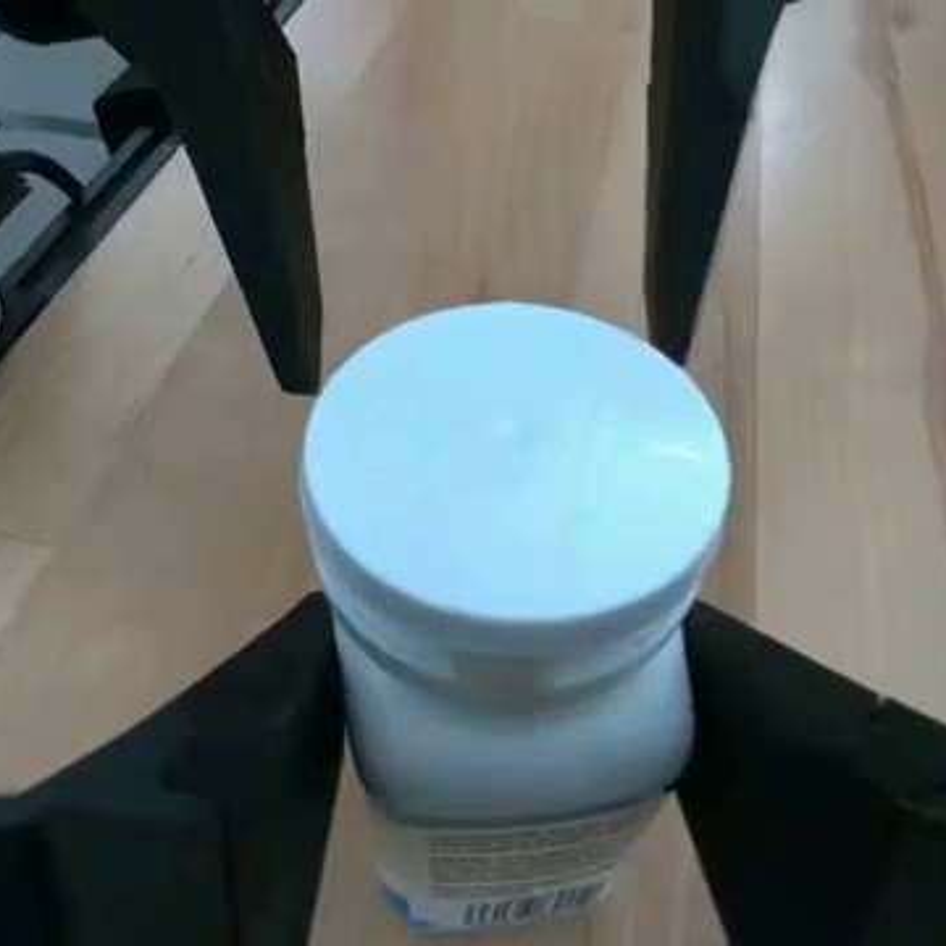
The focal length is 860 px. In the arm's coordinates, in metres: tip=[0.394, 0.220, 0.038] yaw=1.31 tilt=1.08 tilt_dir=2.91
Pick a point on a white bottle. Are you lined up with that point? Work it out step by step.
White bottle: at (516, 450)
Going straight down, the gripper lands at: (494, 625)
Offset right in the image: about 0.001 m
Offset up in the image: about -0.005 m (measured in the arm's xy plane; from this camera angle, the point appears above the landing spot)
Image right, in the arm's axes = (cos(yaw), sin(yaw)) = (cos(1.31), sin(1.31)) = (0.258, 0.966)
Image up, in the arm's axes = (-sin(yaw), cos(yaw)) = (-0.966, 0.258)
Move = offset right * image right + offset up * image up = 0.001 * (0.258, 0.966) + (-0.005) * (-0.966, 0.258) = (0.005, 0.000) m
Target = tip + move = (0.394, 0.220) + (0.005, 0.000) = (0.399, 0.220) m
Length of the move = sqrt(0.005^2 + 0.000^2) = 0.005 m
Lined up (within 0.02 m)? 0.005 < 0.02, so yes
